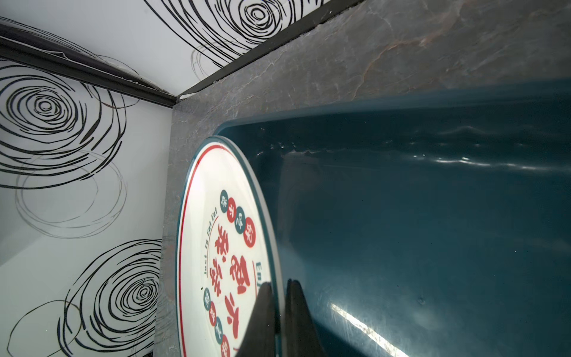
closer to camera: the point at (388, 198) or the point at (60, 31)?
Going with the point at (388, 198).

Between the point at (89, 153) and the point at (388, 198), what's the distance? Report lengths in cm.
I get 67.1 cm.

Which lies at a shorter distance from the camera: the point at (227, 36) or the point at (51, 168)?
Pretty sure it's the point at (227, 36).

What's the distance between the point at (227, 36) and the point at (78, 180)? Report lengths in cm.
Close to 49.5 cm.

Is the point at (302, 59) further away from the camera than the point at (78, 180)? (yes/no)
No.

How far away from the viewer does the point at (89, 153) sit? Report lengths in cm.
I'd say 50.9 cm.

